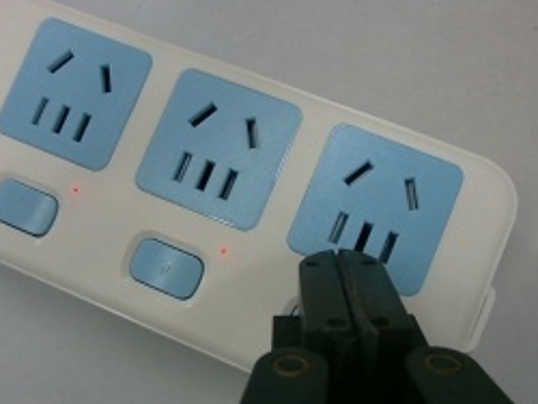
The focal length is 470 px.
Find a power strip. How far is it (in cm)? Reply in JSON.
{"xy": [136, 170], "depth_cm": 11.9}
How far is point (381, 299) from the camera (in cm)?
8.2
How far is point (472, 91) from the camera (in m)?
0.146
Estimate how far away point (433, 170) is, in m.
0.114
